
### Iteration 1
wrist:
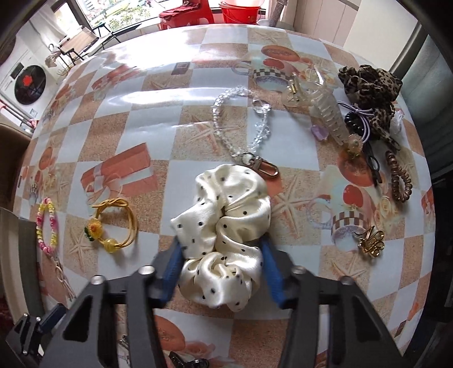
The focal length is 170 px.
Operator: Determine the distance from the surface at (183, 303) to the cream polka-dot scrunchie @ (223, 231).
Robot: 2.9 in.

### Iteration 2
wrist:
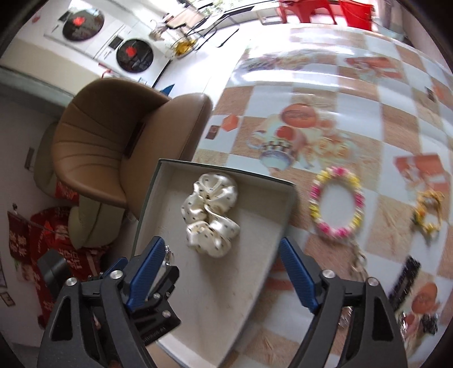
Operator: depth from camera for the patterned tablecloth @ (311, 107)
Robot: 7.4 in.
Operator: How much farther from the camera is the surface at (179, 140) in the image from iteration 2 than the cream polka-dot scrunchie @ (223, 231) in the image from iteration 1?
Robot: 16.0 in.
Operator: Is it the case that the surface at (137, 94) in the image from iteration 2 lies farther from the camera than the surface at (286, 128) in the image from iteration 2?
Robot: Yep.
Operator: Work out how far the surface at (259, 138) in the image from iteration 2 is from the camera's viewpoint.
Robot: 8.7 in.
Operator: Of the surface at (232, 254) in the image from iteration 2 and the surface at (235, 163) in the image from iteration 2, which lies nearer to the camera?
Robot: The surface at (232, 254) in the image from iteration 2.
